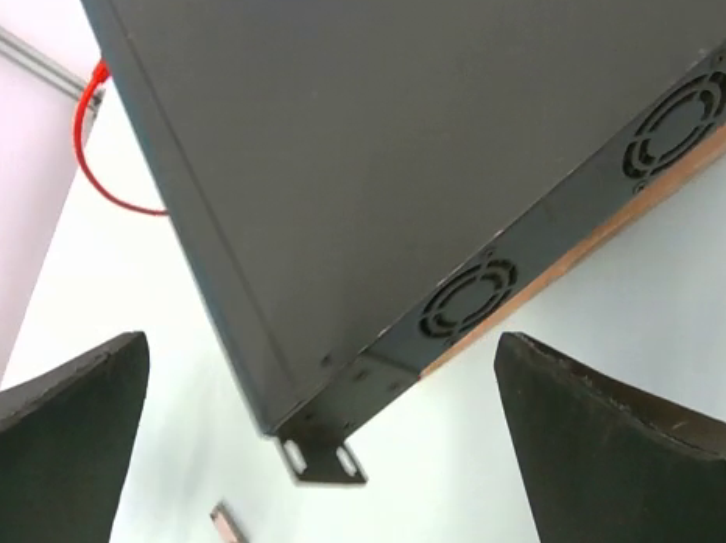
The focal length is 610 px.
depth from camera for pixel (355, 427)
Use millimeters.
225 millimeters
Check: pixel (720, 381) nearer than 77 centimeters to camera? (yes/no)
Yes
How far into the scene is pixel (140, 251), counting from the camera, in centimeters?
81.4 centimeters
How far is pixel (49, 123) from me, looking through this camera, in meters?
1.000 meters
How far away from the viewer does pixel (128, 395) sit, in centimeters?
12.9 centimeters
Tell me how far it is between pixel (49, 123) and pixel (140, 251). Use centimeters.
37.4 centimeters
